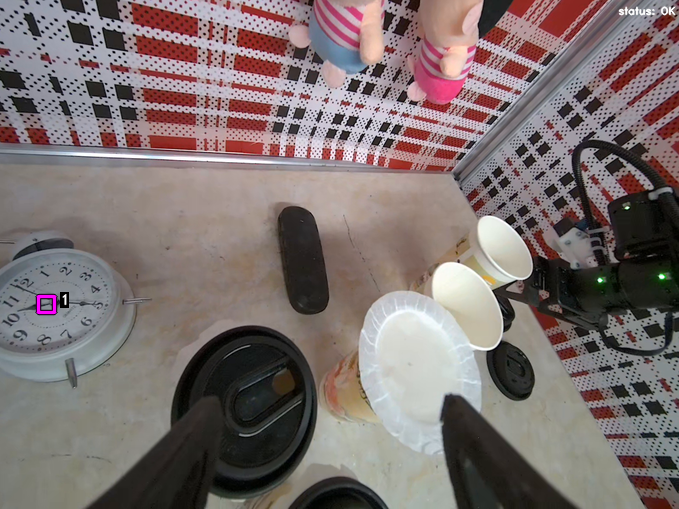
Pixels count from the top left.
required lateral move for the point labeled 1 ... Left
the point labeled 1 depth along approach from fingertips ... 6.1 inches
